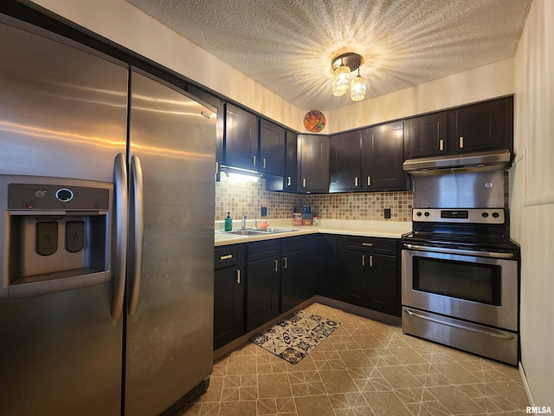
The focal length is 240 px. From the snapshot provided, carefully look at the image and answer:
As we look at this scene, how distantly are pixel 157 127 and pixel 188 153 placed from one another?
199 mm

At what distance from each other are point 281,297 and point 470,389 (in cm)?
149

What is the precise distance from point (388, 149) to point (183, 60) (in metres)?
2.25

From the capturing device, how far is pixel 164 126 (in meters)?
1.20

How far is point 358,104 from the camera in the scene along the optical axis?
115 inches

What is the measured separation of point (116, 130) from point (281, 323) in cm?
214

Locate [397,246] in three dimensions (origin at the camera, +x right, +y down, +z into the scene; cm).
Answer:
(120, 38, 236)

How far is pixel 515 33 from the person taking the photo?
5.74 ft

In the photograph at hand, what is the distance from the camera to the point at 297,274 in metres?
2.58

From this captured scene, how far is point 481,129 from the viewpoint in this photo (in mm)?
2223

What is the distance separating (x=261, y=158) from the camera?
2.61 meters

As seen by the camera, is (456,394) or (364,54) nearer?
(456,394)

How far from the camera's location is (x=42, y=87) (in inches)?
32.5

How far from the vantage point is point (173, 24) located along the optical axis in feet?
5.57

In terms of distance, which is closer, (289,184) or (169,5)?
(169,5)

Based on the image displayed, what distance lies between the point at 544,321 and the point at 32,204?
7.49 ft

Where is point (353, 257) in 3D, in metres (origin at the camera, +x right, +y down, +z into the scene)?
(0.84, 0.55, 2.61)

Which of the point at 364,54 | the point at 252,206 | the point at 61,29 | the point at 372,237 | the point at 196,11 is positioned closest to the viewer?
the point at 61,29

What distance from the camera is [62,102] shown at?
864 millimetres

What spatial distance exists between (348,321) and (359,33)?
255 centimetres

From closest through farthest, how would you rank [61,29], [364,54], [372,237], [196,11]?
1. [61,29]
2. [196,11]
3. [364,54]
4. [372,237]

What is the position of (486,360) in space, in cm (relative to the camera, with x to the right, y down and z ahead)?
(161, 117, 183)

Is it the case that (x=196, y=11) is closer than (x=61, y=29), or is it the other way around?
(x=61, y=29)
